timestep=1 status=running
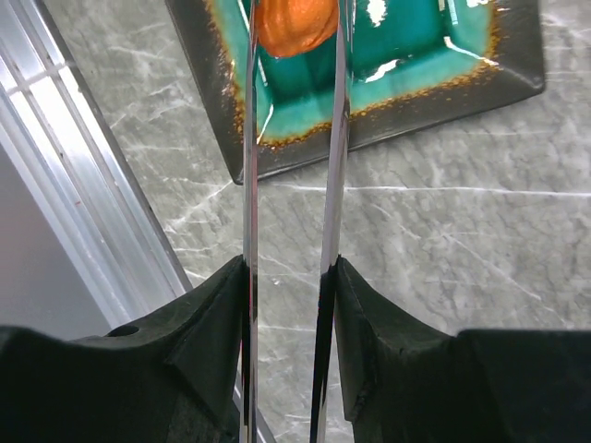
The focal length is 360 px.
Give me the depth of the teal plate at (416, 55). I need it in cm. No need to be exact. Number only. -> 23
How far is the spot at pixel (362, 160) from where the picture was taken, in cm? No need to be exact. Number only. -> 26
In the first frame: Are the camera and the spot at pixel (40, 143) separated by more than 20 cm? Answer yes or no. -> yes
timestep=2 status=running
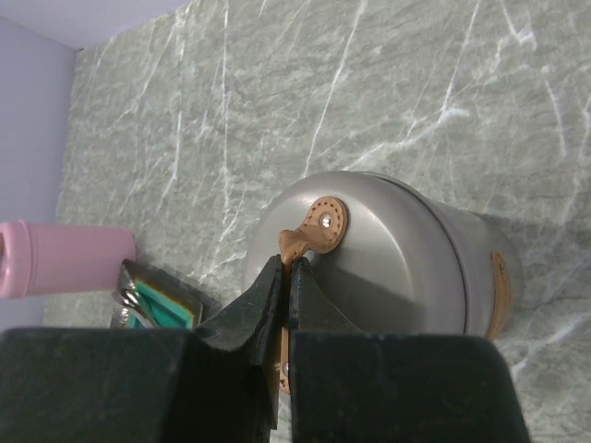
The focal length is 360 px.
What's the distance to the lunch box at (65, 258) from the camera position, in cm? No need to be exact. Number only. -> 50
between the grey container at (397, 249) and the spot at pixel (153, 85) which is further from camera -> spot at pixel (153, 85)
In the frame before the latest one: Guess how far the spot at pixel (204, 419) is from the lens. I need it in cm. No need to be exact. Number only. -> 8
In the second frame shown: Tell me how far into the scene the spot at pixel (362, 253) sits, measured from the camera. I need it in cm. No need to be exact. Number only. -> 13
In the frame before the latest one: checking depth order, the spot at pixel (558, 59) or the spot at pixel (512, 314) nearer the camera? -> spot at pixel (558, 59)
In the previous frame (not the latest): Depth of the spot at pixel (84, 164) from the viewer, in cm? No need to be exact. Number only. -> 29
